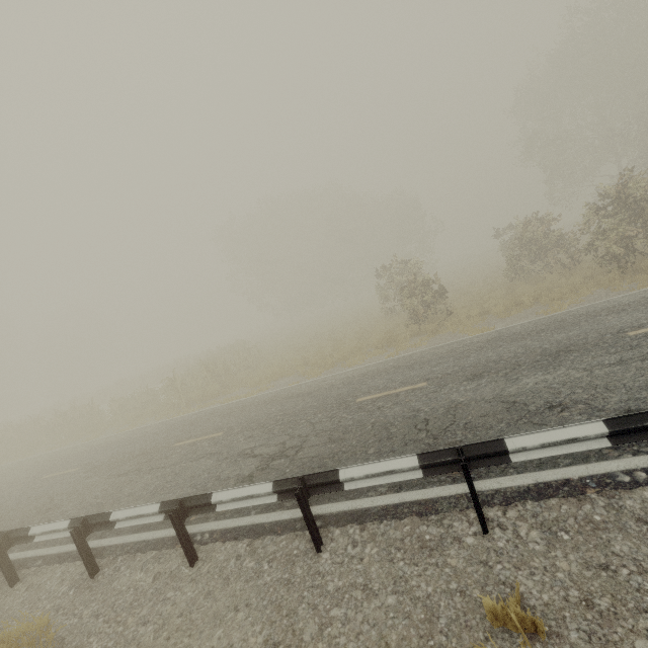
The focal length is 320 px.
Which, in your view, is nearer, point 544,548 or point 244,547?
point 544,548

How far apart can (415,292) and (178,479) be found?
1216 cm

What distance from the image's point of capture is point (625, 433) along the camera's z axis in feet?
11.2

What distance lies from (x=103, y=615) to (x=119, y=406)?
16.9 meters

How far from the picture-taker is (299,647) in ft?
10.3

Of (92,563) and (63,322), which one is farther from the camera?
(63,322)

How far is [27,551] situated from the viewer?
261 inches

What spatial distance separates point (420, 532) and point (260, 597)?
2047 mm

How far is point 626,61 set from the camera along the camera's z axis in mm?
23906

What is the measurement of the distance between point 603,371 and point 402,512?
4.34 metres

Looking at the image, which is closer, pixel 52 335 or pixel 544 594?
pixel 544 594

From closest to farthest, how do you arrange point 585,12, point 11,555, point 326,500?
point 326,500
point 11,555
point 585,12

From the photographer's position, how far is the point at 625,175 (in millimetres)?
12406

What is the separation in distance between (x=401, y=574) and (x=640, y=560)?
7.04 feet

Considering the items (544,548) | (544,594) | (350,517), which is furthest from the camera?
(350,517)

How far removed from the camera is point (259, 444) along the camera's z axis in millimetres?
7590

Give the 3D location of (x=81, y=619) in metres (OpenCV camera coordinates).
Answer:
(-3.36, 4.08, 4.48)

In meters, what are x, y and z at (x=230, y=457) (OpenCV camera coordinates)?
(-2.17, 3.09, 7.51)

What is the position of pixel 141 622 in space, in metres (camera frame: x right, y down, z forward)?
(-2.30, 3.75, 4.08)

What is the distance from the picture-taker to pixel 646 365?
531 centimetres
